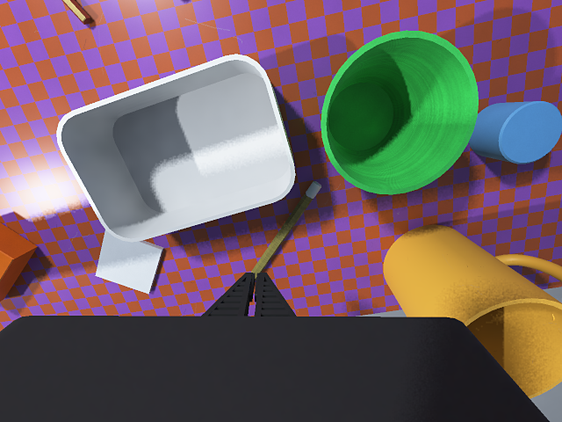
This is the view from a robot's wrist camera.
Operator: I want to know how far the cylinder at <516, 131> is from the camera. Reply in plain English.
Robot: The depth of the cylinder at <516, 131> is 0.196 meters.
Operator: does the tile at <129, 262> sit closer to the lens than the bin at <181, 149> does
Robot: no
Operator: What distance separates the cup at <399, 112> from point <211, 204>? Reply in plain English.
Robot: The distance separating the cup at <399, 112> and point <211, 204> is roughly 0.169 meters.
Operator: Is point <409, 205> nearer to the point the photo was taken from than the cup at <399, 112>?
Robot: no
